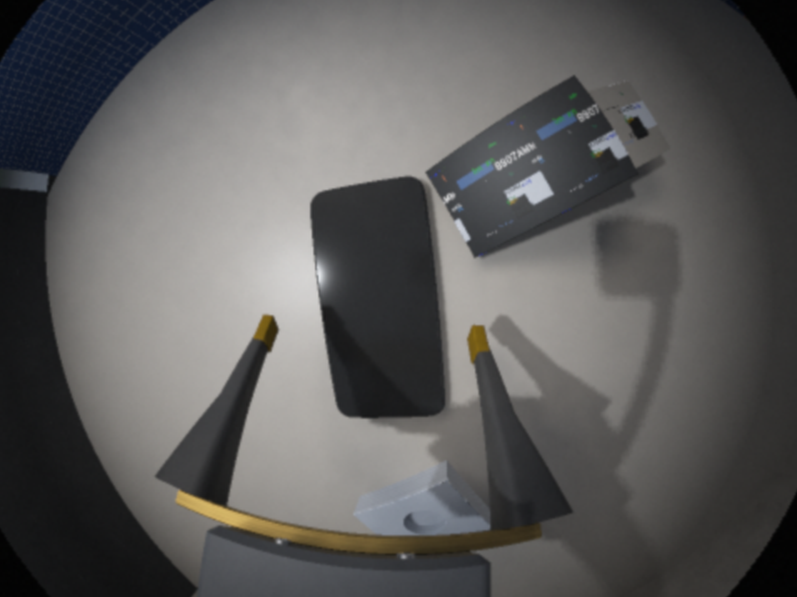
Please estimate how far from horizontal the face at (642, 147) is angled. Roughly 0 degrees.
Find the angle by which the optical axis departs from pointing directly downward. Roughly 9 degrees.
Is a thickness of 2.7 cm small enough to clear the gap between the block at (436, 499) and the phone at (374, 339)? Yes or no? Yes.
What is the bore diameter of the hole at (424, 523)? Roughly 3.2 cm.
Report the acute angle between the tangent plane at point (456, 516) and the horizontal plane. Roughly 1 degree.
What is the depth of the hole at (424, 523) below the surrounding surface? Roughly 1.0 cm.
